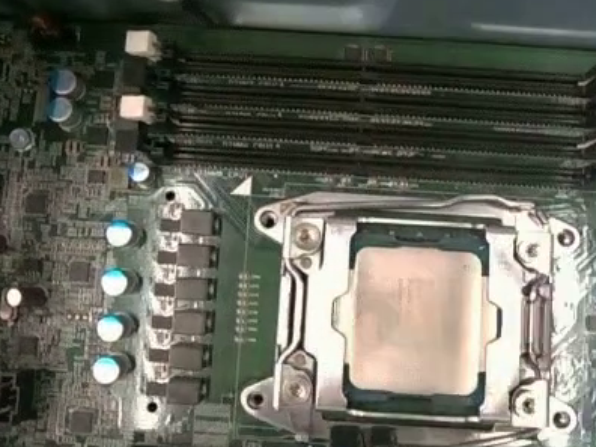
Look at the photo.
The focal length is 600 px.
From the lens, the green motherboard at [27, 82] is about 20 cm away.
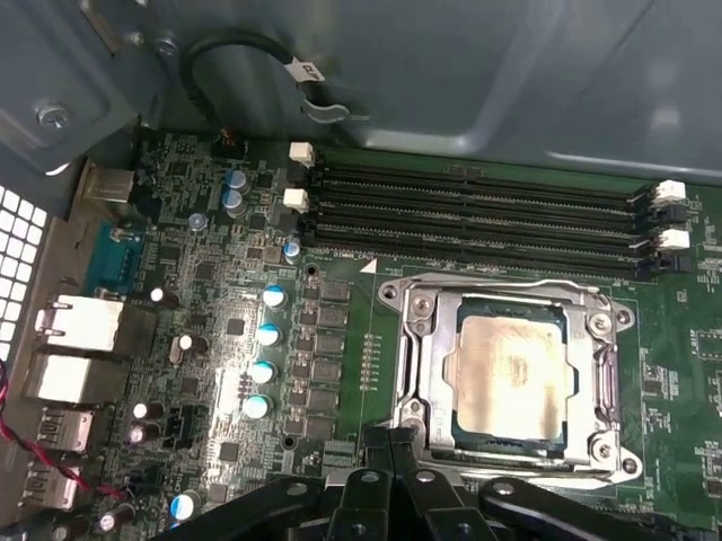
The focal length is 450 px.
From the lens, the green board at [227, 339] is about 17 cm away.
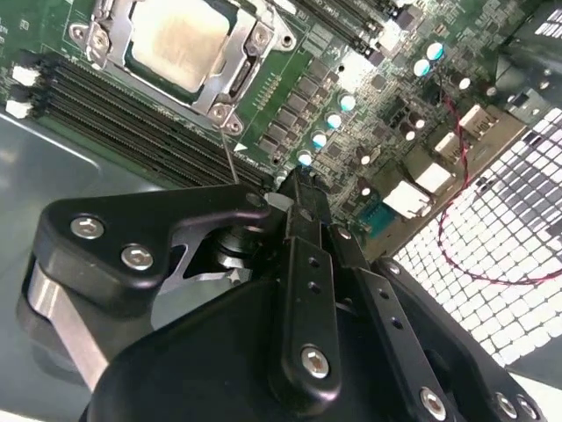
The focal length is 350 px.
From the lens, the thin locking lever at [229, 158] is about 21 cm away.
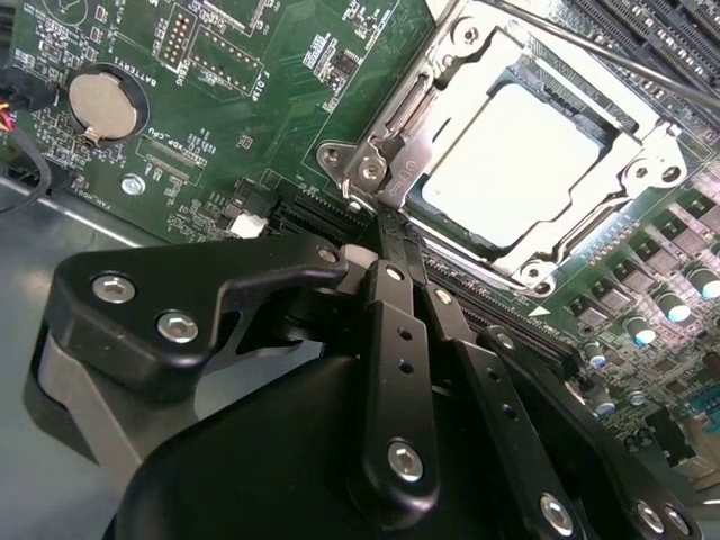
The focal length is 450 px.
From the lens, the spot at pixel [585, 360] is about 18 cm away.
